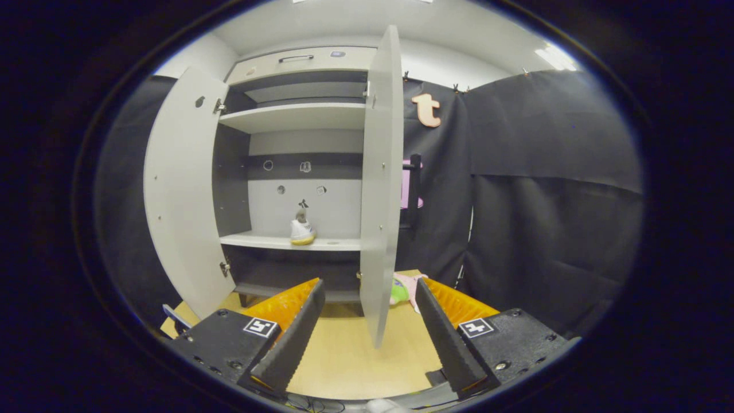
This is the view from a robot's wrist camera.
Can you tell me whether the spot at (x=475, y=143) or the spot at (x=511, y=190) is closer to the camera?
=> the spot at (x=511, y=190)
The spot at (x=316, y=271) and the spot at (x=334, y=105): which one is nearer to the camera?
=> the spot at (x=334, y=105)
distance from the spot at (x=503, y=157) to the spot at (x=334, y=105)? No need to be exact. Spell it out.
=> eight hundred forty-four millimetres
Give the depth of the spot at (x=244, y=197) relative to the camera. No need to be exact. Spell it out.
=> six hundred seventy-eight millimetres
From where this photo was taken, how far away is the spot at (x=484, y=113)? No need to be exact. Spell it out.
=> seven hundred forty-four millimetres
